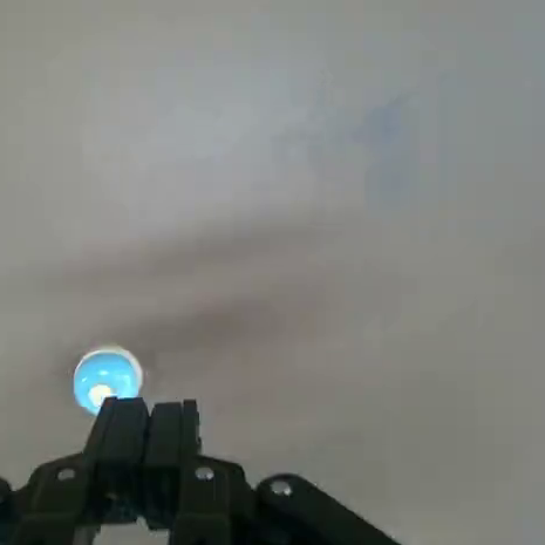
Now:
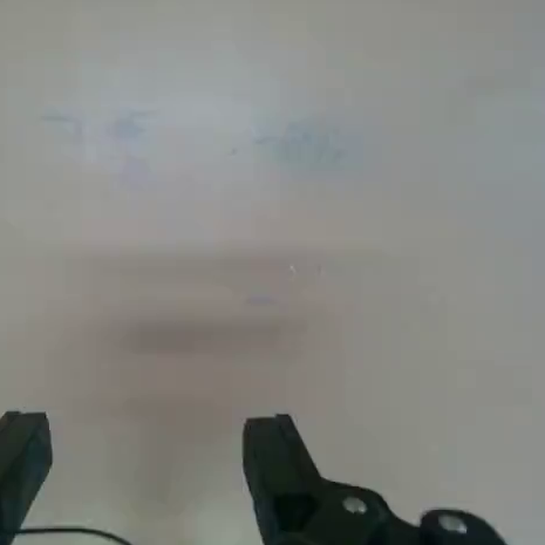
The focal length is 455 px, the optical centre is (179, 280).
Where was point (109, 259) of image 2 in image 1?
[381, 304]
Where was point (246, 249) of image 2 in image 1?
out of view
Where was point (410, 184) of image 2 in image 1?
out of view
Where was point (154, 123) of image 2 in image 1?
[415, 112]
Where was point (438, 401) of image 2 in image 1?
out of view
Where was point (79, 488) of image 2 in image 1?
out of view
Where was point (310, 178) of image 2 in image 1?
out of view
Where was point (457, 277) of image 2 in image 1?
out of view
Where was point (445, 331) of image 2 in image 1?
out of view
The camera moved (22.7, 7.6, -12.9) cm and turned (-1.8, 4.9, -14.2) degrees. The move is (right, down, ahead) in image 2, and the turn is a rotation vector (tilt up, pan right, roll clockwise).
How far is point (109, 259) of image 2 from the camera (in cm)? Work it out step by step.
In image 1: (381, 304)
Lens distortion: small
With the camera's turn undone = (381, 304) rotated by (1.8, -4.9, 14.2) degrees = (326, 332)
Shift in x = 326 - 109 = 217 px
Pixels from centre = 326 - 179 = 147 px
Depth = (focal length × move right - pixels from centre × move ahead) / shift = (455 × 22.7 - 147 × (-12.9)) / 217 = (10328.5 - (-1896.3)) / 217 = 12224.8 / 217 = 56.3 cm
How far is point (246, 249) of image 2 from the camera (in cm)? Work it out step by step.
In image 1: out of view, so can't triangulate
Depth ≈ 56.0 cm
